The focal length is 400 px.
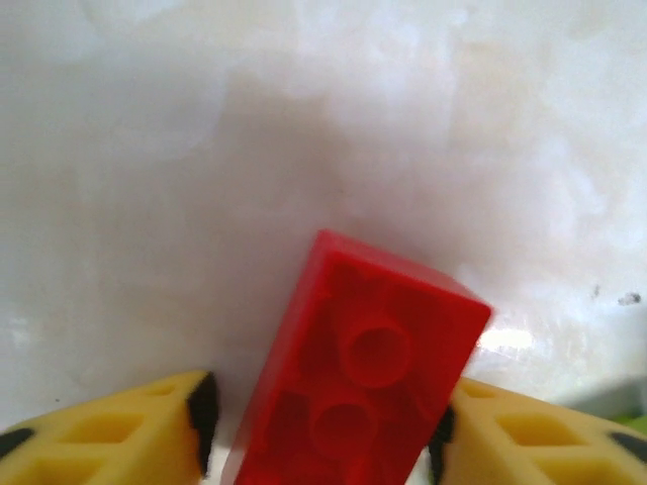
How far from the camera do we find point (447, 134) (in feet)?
0.276

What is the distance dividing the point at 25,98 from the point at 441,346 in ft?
0.296

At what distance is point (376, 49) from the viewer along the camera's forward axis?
7.9 centimetres

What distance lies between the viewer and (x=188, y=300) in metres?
0.088

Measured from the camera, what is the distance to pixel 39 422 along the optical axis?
65mm

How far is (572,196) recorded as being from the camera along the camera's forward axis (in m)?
0.090

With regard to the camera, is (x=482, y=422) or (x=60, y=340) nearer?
(x=482, y=422)

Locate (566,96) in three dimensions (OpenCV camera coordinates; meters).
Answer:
(0.054, -0.032, 0.084)

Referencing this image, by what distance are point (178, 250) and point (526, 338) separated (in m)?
0.085

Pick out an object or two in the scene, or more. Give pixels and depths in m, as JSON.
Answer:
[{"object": "red lego", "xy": [374, 353], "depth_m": 0.069}]

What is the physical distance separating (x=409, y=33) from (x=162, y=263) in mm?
69

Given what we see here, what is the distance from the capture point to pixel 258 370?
0.093 meters

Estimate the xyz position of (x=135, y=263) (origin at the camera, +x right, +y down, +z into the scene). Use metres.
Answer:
(-0.039, 0.004, 0.085)

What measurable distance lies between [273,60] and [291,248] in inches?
1.50

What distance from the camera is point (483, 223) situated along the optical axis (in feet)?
0.293

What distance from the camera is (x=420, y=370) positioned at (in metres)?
0.070

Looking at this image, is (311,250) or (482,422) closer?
(482,422)
